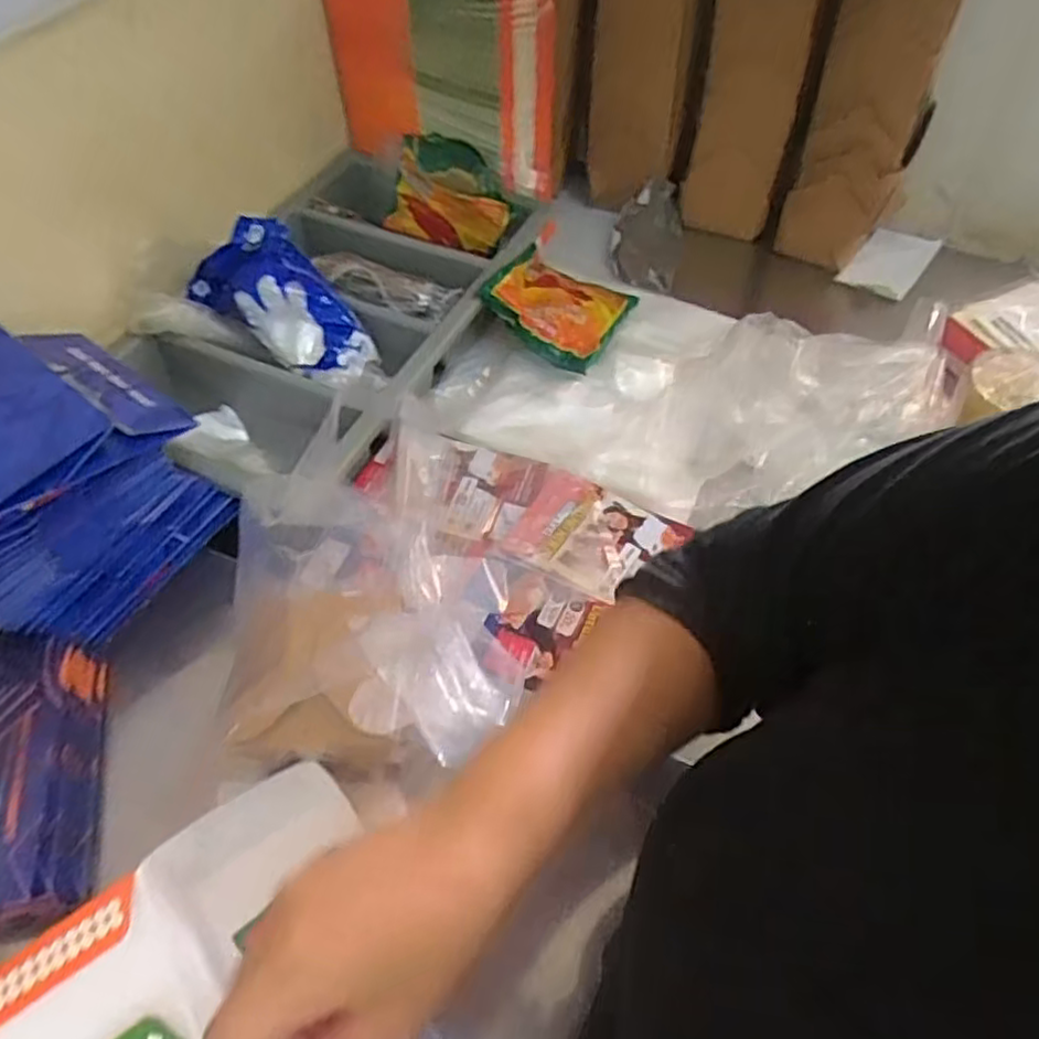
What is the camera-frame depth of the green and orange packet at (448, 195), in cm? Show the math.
Edges: (396, 181), (512, 211)
True size parallel to the image plane ≈ 13.1 cm
Apparent size = √((512 - 396)² + (211 - 181)²) = 120 px
Focal length ≈ 760 px
Distance = focal length · true size / apparent size = 760 · 13.1 / 120 = 83.0 cm
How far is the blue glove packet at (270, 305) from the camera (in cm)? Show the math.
Edges: (214, 250), (377, 362)
True size parallel to the image plane ≈ 19.1 cm
Apparent size = √((377 - 214)² + (362 - 250)²) = 198 px
Distance = focal length · true size / apparent size = 760 · 19.1 / 198 = 73.3 cm
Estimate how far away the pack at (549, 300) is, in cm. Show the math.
Edges: (499, 270), (609, 341)
True size parallel to the image plane ≈ 14.1 cm
Apparent size = √((609 - 499)² + (341 - 270)²) = 131 px
Distance = focal length · true size / apparent size = 760 · 14.1 / 131 = 81.8 cm
